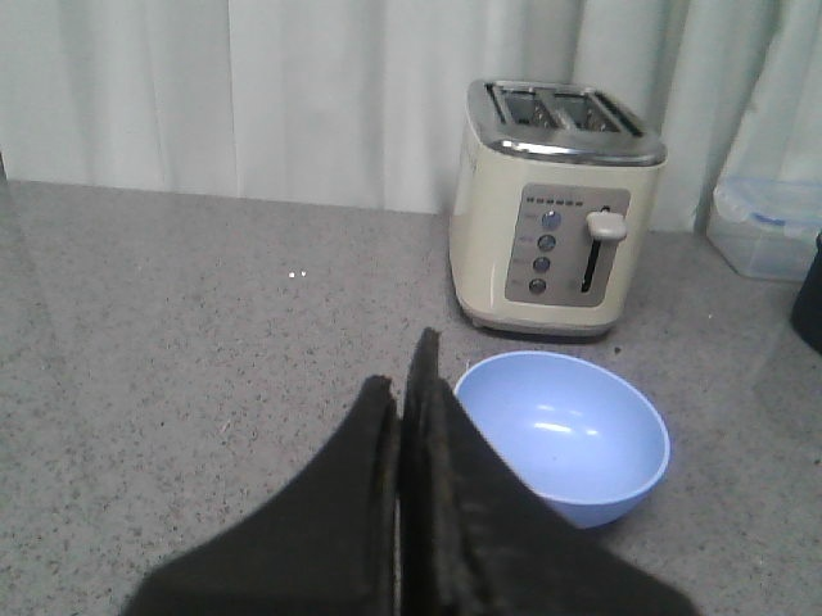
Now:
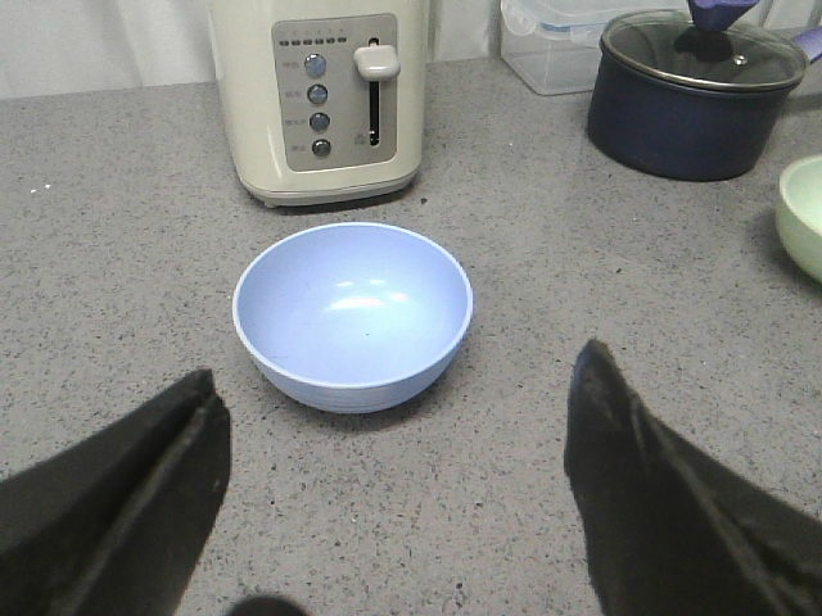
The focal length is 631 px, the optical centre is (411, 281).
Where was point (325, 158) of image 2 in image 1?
[538, 295]
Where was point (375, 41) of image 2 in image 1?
[607, 209]
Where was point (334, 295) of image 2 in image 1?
[530, 415]
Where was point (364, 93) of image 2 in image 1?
[586, 248]
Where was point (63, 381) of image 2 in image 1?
[296, 430]
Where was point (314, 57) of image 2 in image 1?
[551, 213]
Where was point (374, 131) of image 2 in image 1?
[586, 281]
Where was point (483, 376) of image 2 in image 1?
[664, 528]
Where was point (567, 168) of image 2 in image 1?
[766, 351]
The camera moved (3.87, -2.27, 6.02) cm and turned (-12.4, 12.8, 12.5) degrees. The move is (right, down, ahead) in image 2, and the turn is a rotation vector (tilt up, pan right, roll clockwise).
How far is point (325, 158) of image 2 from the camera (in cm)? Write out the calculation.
Match in image 1: (538, 295)
Lens distortion: small
With the camera's turn undone = (538, 295) rotated by (12.4, -12.8, -12.5) degrees = (382, 146)
Parallax in x = 382 - 325 = 57 px
Pixels from centre = 382 - 411 = -29 px
Depth = (focal length × move right - pixels from centre × move ahead) / parallax = (631 × 3.87 - (-29) × 6.02) / 57 = (2441.97 - (-174.58)) / 57 = 2616.55 / 57 = 45.9 cm
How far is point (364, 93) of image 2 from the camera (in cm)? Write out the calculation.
Match in image 1: (586, 248)
Lens distortion: small
With the camera's turn undone = (586, 248) rotated by (12.4, -12.8, -12.5) degrees = (419, 89)
Parallax in x = 419 - 364 = 55 px
Pixels from centre = 419 - 411 = 8 px
Depth = (focal length × move right - pixels from centre × move ahead) / parallax = (631 × 3.87 - 8 × 6.02) / 55 = (2441.97 - 48.16) / 55 = 2393.81 / 55 = 43.5 cm
